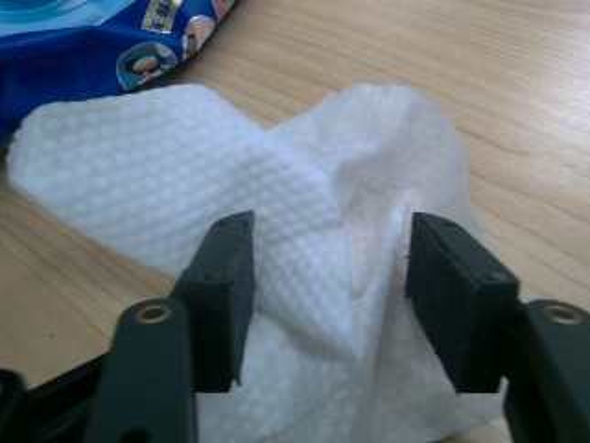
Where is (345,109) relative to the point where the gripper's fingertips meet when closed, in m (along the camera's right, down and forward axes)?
(0.006, -0.041, 0.012)

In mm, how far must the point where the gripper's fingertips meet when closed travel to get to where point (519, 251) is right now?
54

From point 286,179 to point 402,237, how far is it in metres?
0.033

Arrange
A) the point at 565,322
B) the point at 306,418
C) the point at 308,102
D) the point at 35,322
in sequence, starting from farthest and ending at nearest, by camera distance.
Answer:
the point at 308,102
the point at 35,322
the point at 306,418
the point at 565,322

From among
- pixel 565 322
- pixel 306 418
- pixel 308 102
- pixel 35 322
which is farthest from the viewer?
pixel 308 102

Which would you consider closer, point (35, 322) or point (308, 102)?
point (35, 322)

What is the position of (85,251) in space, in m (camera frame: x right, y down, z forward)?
(-0.063, 0.009, 0.121)

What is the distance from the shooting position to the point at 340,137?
11.8cm

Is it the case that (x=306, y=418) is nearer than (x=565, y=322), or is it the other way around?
(x=565, y=322)

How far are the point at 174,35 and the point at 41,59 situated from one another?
0.142 feet

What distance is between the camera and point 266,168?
0.326 ft

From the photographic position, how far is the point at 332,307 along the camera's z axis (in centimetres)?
9.0

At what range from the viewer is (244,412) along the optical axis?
8.3 cm

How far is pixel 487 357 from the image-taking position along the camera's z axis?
0.222ft

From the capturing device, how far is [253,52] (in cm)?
16.4

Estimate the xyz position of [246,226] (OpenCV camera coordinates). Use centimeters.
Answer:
(-1.1, 0.1, 9.0)

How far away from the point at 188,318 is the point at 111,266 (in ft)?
0.221

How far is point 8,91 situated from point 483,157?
0.152 meters

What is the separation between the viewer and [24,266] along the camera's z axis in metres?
0.120

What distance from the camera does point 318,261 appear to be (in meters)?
0.096

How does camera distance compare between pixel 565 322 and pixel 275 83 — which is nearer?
pixel 565 322

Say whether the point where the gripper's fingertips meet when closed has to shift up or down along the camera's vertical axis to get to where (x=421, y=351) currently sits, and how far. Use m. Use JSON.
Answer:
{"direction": "down", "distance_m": 0.024}

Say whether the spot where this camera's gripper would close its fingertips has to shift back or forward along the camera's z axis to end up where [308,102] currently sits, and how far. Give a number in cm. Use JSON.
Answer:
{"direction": "forward", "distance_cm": 3.6}

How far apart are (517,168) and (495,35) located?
6.9 cm

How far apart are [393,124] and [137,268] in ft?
0.284

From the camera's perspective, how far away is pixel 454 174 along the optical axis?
4.76 inches

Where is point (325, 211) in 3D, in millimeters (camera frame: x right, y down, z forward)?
(8, -3, 100)
